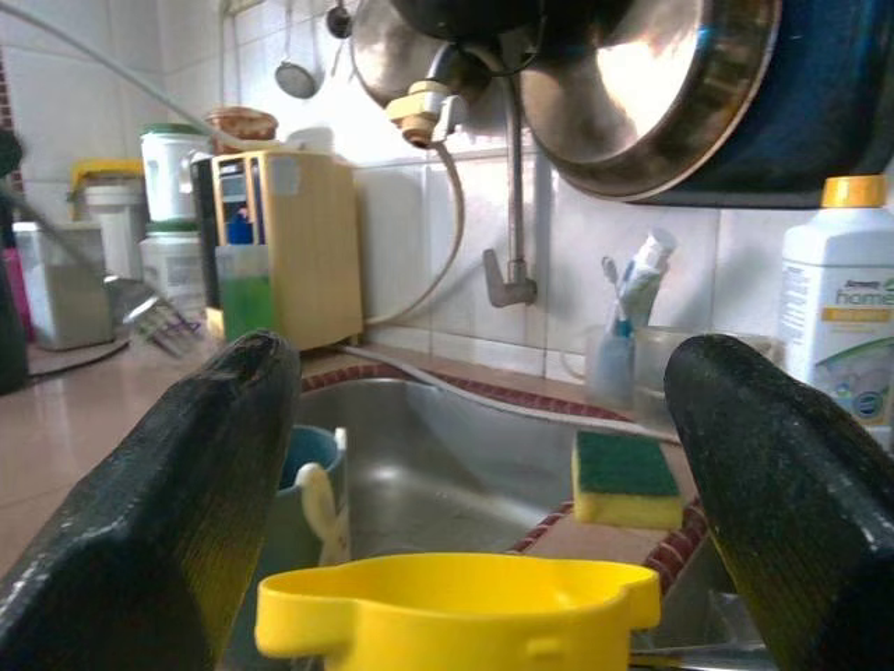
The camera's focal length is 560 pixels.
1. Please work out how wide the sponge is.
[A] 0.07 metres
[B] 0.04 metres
A
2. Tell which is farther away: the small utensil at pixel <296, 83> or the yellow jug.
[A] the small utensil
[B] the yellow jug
A
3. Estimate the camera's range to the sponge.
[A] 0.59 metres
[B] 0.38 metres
B
